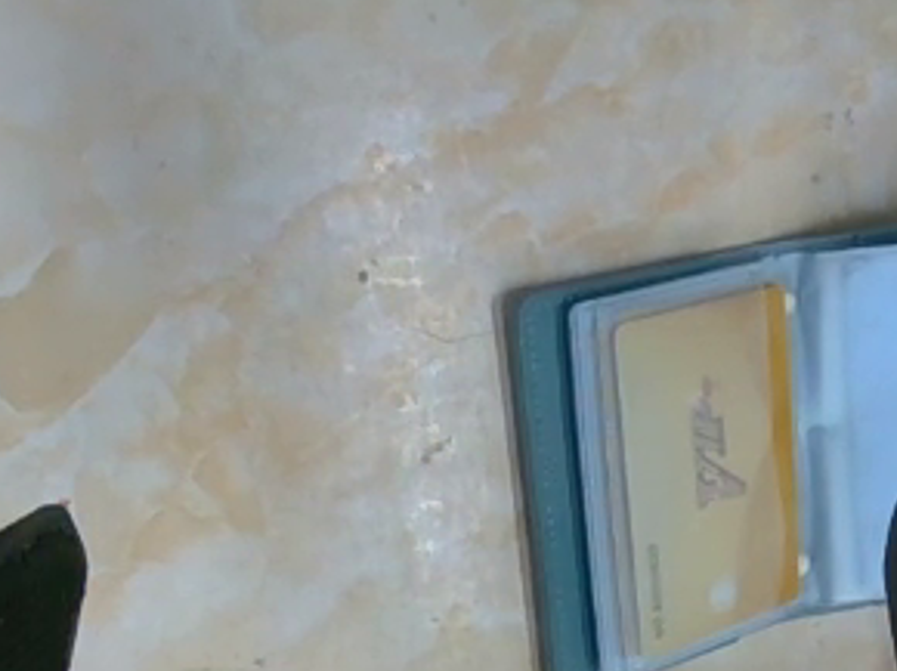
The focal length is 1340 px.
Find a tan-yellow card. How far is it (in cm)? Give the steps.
Position in the image: (703, 357)
Edges: (699, 305), (720, 629)
Size in pixels = √((720 - 699)² + (629 - 305)²) = 325 px
Physical size ≈ 8.4 cm
Distance = focal length × physical size / size in pixels = 1340 × 8.4 / 325 = 34.6 cm
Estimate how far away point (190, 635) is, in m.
0.291
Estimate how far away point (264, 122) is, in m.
0.282
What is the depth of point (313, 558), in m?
0.301
